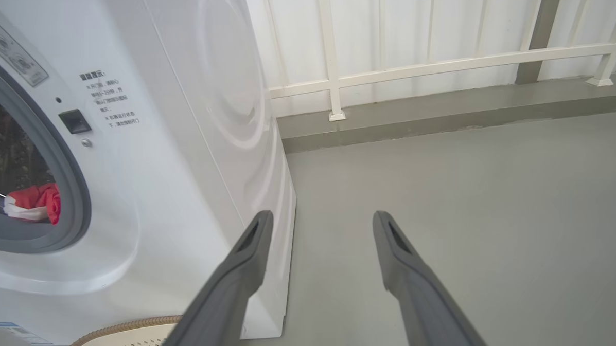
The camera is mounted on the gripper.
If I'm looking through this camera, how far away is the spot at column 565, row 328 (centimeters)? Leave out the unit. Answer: 39.6
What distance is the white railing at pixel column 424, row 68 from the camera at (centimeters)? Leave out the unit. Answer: 97.6
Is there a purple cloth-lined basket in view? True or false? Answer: False
